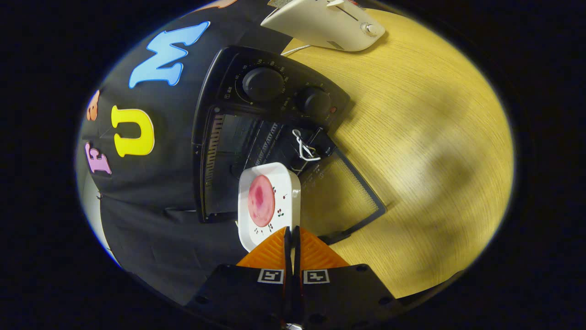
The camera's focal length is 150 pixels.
### How much distance lies between point (274, 77) and point (393, 197), point to point? In cm, please. Leave out the unit.
18.9

### At what distance from the camera does point (294, 86) appear? In cm, please. Leave out the unit.
12.3

### Which is nearer in depth, point (340, 152) or point (274, 77)?
point (274, 77)

### How big is the depth gap between point (415, 166) and point (328, 262)? In cm, please. Leave out the unit.
4.5

### depth from camera for point (393, 197)
In cm, please. Leave out the unit.
14.3

### Quick one: depth of point (382, 145)? In cm, please. Leave out the unit.
15.6

